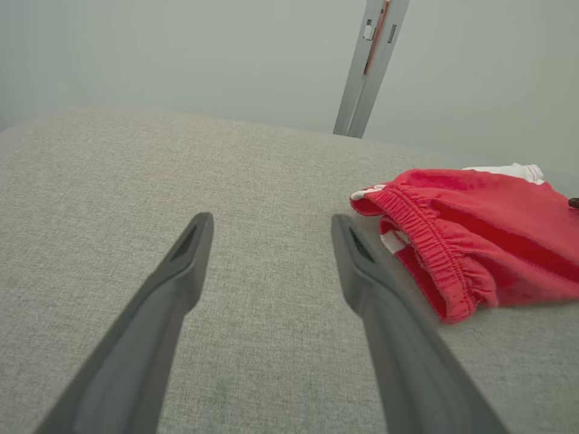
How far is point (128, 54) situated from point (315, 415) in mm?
800

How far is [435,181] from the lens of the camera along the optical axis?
0.877 ft

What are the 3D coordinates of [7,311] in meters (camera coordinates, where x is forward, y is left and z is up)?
(0.167, 0.179, -0.061)

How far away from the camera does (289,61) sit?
657 millimetres

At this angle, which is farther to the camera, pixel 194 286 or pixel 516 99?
pixel 516 99

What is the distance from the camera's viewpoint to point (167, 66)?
0.67m

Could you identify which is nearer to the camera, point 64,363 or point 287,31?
point 64,363

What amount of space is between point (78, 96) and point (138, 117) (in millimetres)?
503

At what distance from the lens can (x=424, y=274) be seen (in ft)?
0.75

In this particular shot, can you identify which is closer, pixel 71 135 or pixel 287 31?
pixel 71 135

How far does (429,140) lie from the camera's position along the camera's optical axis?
0.77 m

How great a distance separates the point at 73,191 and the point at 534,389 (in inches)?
15.08

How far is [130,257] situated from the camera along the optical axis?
210 mm

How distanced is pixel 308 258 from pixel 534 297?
16.5cm

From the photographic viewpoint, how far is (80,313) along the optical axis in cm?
17.6

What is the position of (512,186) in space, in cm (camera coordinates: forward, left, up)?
(27.2, -19.5, 2.7)

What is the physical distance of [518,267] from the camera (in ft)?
0.69

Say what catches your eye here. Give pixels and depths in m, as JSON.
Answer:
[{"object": "garment", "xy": [484, 235], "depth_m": 0.224}]
